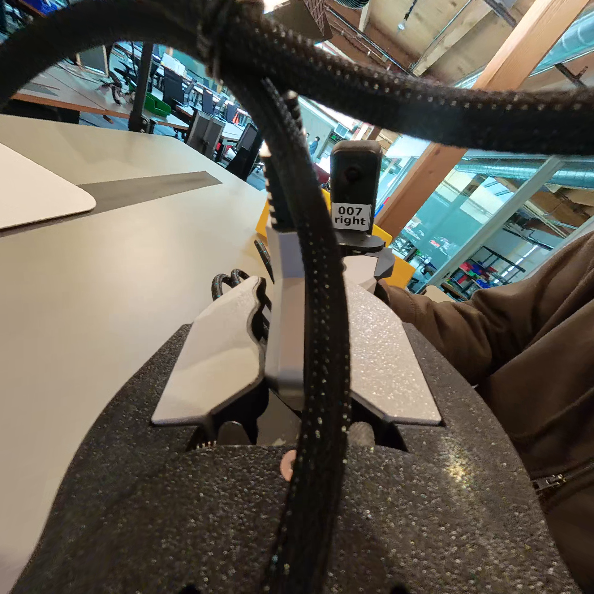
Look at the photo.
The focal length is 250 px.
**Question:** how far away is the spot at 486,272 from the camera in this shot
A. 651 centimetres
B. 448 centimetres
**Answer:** B

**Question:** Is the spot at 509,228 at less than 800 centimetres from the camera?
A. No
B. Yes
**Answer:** B

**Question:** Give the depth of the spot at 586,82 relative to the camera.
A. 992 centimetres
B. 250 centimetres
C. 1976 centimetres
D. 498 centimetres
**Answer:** B

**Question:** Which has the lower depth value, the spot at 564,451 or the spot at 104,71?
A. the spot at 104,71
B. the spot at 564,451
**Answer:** B

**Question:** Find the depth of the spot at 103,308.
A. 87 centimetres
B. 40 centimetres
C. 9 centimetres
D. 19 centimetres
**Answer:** D

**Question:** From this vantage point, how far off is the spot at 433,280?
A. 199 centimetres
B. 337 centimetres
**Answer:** B

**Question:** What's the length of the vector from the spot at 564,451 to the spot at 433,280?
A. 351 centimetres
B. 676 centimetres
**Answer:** A

